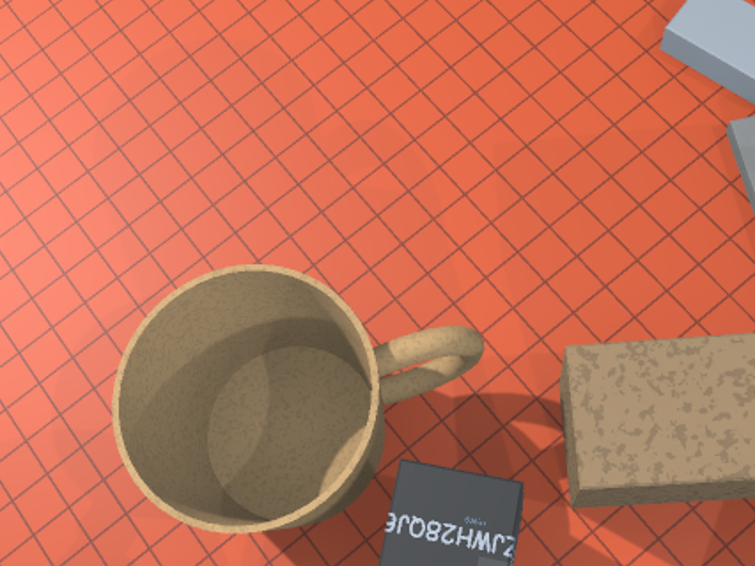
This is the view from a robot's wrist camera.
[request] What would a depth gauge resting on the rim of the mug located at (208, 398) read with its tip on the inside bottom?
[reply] 7.1 centimetres.
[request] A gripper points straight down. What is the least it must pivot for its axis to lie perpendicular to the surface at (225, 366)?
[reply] 83°.
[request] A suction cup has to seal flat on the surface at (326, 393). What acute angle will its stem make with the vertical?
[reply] 0°.
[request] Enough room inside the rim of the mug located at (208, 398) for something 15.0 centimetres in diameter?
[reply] No.
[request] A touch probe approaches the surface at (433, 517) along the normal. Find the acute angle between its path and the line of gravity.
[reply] 0°.
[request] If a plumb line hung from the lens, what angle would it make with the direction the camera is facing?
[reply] 20°.
